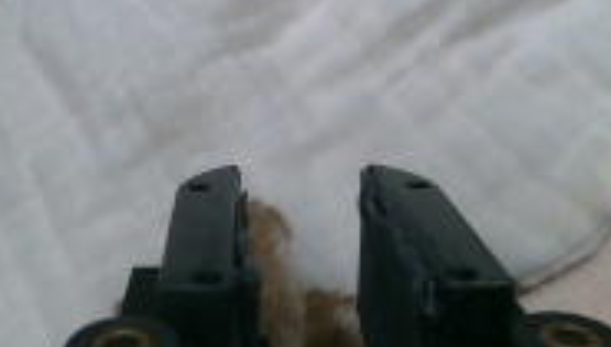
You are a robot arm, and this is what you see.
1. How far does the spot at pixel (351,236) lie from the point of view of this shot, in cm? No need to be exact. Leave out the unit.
14
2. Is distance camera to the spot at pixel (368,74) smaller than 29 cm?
yes
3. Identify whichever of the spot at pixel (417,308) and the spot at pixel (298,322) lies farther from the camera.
spot at pixel (298,322)
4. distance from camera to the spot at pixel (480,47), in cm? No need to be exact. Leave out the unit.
15
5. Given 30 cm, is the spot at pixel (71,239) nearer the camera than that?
yes
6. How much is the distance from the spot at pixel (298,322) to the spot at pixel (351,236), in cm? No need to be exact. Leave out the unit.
2
